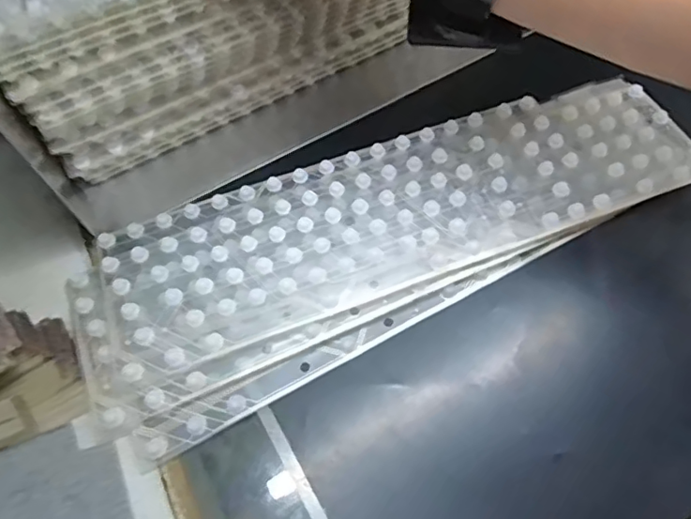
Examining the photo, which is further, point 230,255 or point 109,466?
point 230,255

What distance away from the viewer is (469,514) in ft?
0.914

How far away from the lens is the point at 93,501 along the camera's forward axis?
29.1cm

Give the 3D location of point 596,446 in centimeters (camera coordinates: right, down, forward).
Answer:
(13.3, 9.8, 28.6)

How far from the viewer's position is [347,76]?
45.4 centimetres

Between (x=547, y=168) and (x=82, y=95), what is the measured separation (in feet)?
0.993

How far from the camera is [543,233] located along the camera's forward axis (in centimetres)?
34.4

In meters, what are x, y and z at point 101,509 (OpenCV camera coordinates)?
(-0.125, 0.128, 0.289)

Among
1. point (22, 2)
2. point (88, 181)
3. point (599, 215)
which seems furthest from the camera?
point (88, 181)

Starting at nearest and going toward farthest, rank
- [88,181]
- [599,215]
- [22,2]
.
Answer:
[22,2], [599,215], [88,181]

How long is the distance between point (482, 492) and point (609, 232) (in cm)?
18.9

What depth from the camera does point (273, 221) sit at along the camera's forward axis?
0.363 metres

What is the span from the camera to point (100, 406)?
1.030 ft

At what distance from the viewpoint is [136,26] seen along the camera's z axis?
13.13 inches

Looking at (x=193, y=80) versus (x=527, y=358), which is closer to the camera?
(x=527, y=358)

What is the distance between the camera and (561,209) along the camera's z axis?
0.355 m

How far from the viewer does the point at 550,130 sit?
1.275 feet

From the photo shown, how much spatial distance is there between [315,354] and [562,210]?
0.185 meters

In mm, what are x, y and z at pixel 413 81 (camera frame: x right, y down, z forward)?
(63, -163, 497)

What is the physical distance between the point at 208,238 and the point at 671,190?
309 millimetres

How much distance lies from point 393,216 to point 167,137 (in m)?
0.178

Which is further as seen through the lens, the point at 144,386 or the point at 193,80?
the point at 193,80

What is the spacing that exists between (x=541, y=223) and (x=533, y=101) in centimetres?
11.1
